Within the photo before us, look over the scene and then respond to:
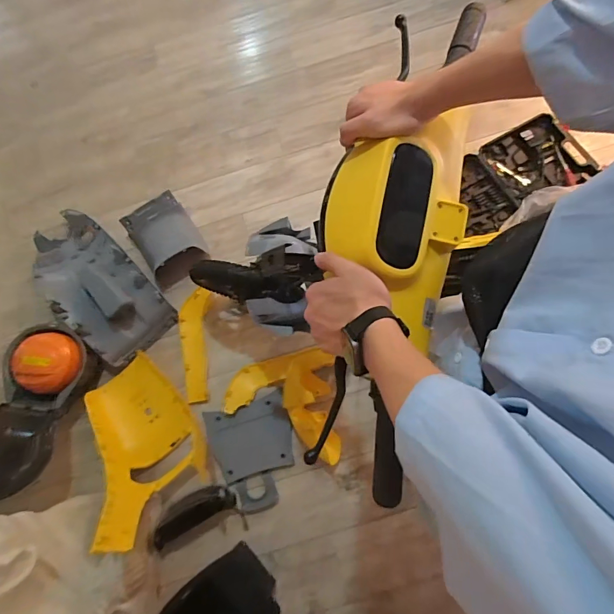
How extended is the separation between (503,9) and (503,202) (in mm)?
1034

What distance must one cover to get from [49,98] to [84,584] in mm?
1865

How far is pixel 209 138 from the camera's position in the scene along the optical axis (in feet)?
5.77

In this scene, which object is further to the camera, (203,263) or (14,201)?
(14,201)

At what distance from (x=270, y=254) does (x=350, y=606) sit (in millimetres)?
1157

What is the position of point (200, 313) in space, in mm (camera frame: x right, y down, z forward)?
(-388, 25, 1480)

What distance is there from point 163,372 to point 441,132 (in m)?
1.23

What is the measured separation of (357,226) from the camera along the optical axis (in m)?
0.45

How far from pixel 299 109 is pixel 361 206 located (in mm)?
1540

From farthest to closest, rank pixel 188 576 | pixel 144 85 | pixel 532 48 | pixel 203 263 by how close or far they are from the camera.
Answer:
pixel 144 85 → pixel 188 576 → pixel 203 263 → pixel 532 48

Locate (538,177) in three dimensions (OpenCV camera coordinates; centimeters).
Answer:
(90.1, -50.3, 157.4)

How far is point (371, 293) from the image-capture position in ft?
1.41

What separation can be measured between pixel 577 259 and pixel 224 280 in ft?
3.33

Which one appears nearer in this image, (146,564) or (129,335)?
(146,564)

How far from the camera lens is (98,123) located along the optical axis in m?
1.76

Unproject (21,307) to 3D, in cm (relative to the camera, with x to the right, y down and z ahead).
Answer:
(-114.7, 0.1, 163.0)

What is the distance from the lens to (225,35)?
1.88 meters

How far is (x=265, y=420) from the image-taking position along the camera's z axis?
54.22 inches

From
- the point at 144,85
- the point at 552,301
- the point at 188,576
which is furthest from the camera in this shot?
the point at 144,85

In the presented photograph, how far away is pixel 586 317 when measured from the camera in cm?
29.5

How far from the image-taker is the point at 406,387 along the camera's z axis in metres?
0.33

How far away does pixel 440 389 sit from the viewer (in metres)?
0.30

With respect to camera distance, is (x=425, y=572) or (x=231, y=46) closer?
(x=425, y=572)
